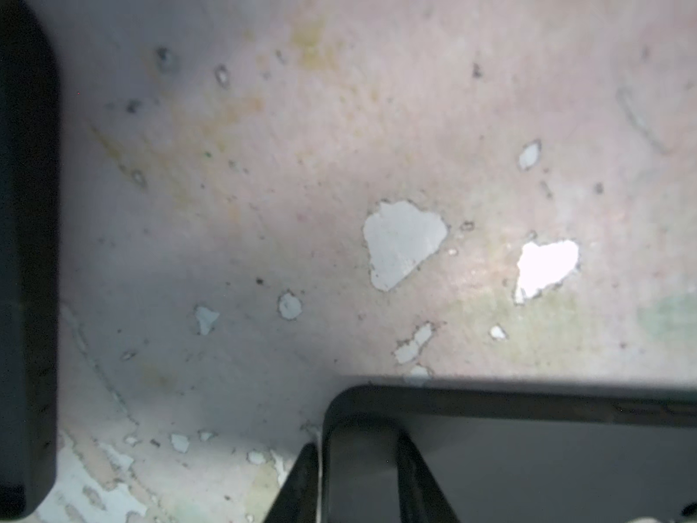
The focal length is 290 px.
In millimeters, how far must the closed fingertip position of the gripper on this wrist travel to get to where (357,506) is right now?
19

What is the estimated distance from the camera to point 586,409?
0.077 metres

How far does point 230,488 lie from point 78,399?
0.056 m

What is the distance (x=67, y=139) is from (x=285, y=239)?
4.8 centimetres

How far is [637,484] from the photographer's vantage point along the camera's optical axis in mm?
85

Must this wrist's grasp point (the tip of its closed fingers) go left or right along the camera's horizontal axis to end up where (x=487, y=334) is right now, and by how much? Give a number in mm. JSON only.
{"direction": "right", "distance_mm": 35}

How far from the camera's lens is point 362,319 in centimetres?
7.5

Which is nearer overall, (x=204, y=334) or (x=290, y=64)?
(x=290, y=64)

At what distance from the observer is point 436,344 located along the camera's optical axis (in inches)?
3.01

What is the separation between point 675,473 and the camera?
0.269 feet

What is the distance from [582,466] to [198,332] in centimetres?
11.8

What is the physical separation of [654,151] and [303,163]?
7.1cm

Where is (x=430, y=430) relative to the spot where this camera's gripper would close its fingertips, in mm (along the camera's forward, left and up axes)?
(-12, -21, 14)

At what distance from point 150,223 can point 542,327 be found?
0.099 metres

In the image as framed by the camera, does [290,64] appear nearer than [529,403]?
Yes

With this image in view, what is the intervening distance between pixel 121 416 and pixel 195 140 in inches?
3.31

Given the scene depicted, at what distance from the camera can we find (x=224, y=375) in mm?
83

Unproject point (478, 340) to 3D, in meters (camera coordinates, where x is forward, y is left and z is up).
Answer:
(0.076, -0.035, -0.020)

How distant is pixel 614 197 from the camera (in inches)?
2.45

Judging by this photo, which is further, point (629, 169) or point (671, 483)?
point (671, 483)

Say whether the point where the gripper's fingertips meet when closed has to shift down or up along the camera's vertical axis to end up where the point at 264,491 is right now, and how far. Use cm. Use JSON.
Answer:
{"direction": "down", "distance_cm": 1.9}

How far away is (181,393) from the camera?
0.086m

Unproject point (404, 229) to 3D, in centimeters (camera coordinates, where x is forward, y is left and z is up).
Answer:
(6.7, -1.3, 0.6)

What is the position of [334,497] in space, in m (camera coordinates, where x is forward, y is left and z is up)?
(0.091, 0.004, -0.072)

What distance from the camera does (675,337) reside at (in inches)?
2.85
